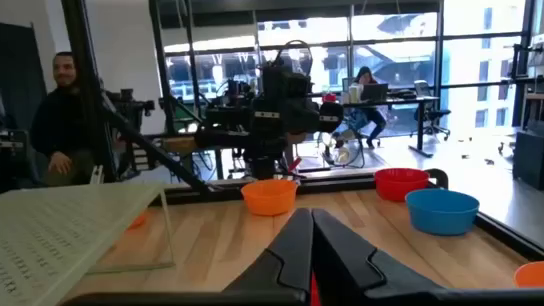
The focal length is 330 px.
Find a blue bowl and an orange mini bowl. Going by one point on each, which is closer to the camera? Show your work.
Blue bowl: pixel (444, 222), depth ≈ 52.1 cm
Orange mini bowl: pixel (266, 198), depth ≈ 63.8 cm
Depths: 52.1 < 63.8
Closer: blue bowl
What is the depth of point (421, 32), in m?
4.704
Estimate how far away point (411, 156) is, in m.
4.469
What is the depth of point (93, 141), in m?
0.711
